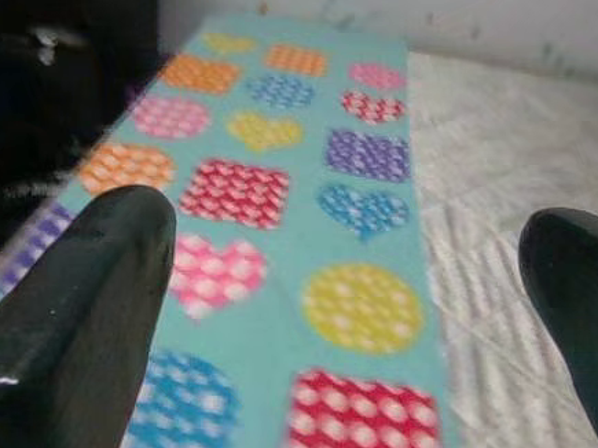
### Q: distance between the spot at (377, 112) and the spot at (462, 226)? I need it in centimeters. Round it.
32cm.

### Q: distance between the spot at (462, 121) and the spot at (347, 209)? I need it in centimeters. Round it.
40cm.

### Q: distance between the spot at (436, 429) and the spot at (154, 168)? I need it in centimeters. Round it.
47cm.

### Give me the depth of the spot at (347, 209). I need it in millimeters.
728mm.

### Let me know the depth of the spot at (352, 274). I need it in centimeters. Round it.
63cm.

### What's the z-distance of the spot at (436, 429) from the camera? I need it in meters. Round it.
0.49m.

